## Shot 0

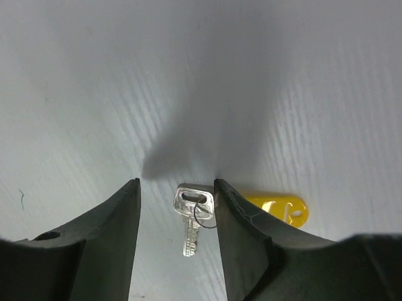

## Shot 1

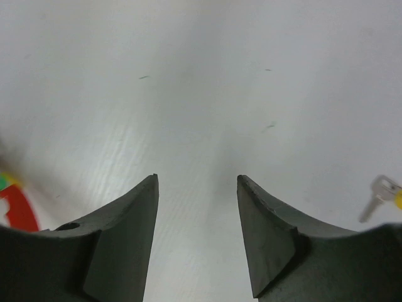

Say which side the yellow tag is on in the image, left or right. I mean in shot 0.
right
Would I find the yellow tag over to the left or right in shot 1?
right
